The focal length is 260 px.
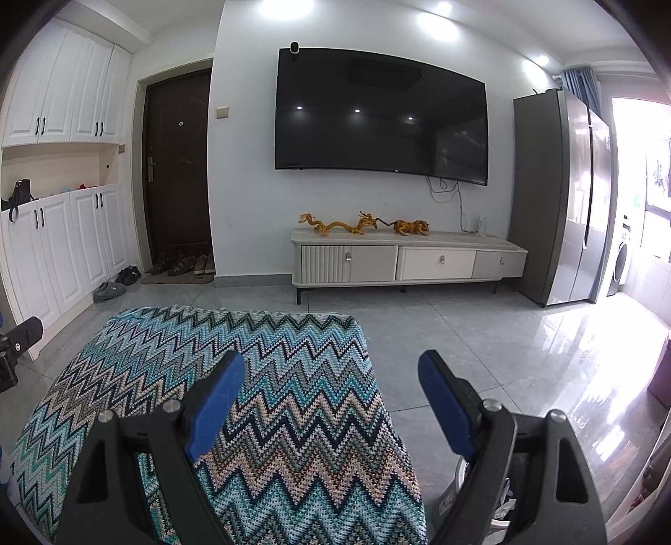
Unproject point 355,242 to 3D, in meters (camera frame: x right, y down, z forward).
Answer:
(0.131, -0.226, 1.463)

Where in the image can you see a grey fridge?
[562, 201]

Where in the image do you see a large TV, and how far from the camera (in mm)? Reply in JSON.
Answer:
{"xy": [378, 113], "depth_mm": 1380}

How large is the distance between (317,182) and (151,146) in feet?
6.043

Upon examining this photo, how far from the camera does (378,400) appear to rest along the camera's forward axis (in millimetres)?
326

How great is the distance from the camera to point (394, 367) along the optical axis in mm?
1047

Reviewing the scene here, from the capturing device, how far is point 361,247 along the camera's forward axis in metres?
1.481

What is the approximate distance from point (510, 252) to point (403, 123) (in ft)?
3.980

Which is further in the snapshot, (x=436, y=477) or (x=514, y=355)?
(x=514, y=355)

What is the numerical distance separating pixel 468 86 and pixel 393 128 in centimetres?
78.3

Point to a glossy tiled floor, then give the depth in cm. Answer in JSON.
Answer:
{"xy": [503, 336], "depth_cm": 122.0}

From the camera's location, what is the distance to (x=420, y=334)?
1.277 metres

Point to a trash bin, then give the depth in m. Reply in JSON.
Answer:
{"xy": [461, 468], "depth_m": 0.363}

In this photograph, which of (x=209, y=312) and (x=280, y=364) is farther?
(x=209, y=312)

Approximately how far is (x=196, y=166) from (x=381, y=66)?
1758 mm

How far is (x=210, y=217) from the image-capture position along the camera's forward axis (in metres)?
1.598

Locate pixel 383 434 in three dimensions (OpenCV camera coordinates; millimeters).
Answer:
(62, 184, 268)

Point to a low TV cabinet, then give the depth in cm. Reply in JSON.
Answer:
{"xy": [411, 262], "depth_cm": 156.2}

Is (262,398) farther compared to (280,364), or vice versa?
(280,364)

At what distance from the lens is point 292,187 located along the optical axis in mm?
1550

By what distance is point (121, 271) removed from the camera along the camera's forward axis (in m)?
1.816

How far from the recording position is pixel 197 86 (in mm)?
1627
